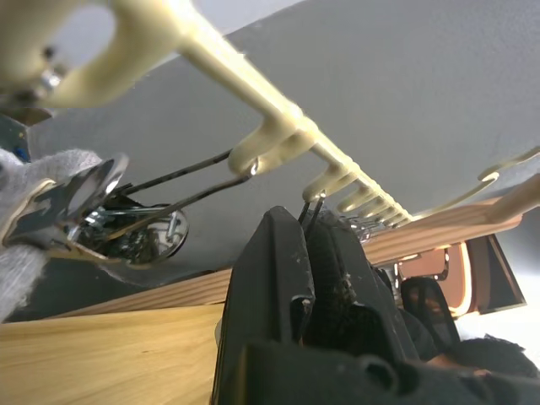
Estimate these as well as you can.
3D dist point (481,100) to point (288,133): 555 millimetres.
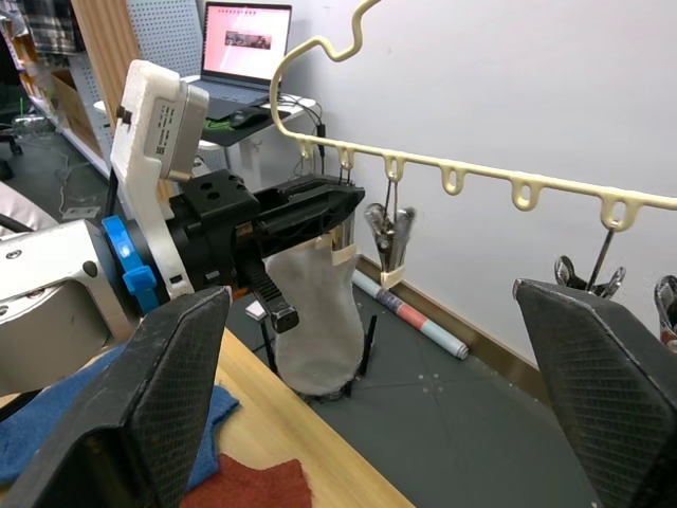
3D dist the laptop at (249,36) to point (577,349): 1350 millimetres.
